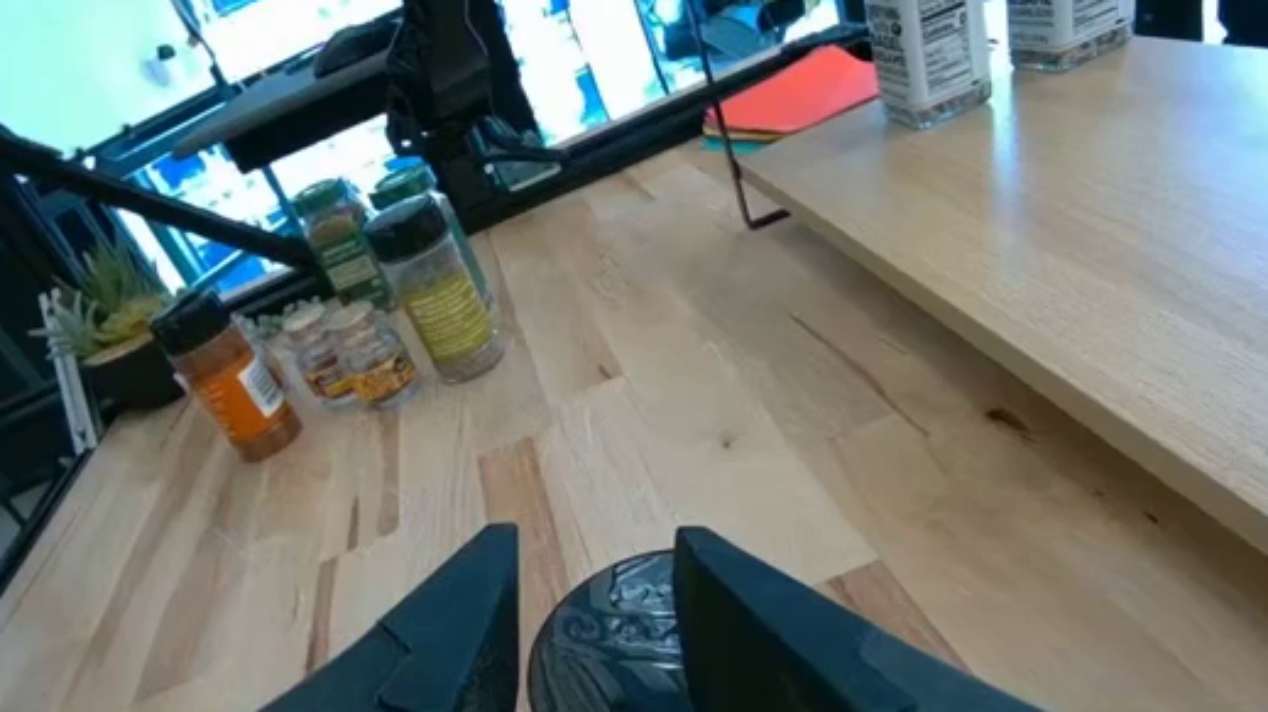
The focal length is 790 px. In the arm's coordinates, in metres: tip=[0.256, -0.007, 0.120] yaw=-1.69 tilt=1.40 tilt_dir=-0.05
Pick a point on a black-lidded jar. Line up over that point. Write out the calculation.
Black-lidded jar: pixel (622, 688)
Spot straight below the gripper: (650, 669)
Offset right in the picture ≈ -0.005 m
Offset up in the picture ≈ -0.003 m
Picture right, in the arm's axes = (cos(yaw), sin(yaw)) = (cos(-1.69), sin(-1.69)) = (-0.119, -0.993)
Picture up, in the arm's axes = (-sin(yaw), cos(yaw)) = (0.993, -0.119)
Move = offset right × picture right + offset up × picture up = -0.005 × (-0.119, -0.993) + (-0.003) × (0.993, -0.119) = (-0.002, 0.005) m
Goal = tip + move = (0.256, -0.007) + (-0.002, 0.005) = (0.254, -0.002) m
Distance to move = √((-0.002)² + 0.005²) = 0.005 m
Already lined up (within 0.02 m)? 0.005 < 0.02, so yes
